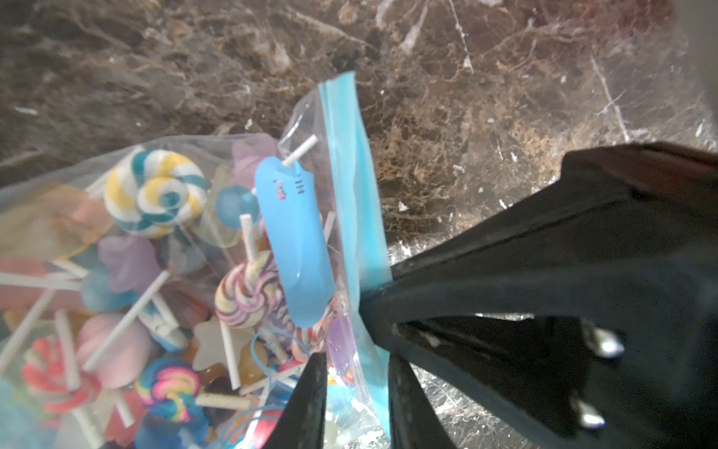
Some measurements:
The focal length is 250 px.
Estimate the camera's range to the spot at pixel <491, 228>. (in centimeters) 7.3 centimeters.
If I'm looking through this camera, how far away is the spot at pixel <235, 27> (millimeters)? 97 millimeters.
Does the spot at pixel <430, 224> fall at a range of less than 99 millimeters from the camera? No.
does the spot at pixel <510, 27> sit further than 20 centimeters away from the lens No.
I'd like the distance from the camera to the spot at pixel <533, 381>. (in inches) 3.0 inches.
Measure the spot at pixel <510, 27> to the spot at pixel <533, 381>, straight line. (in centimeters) 16.0 centimeters.
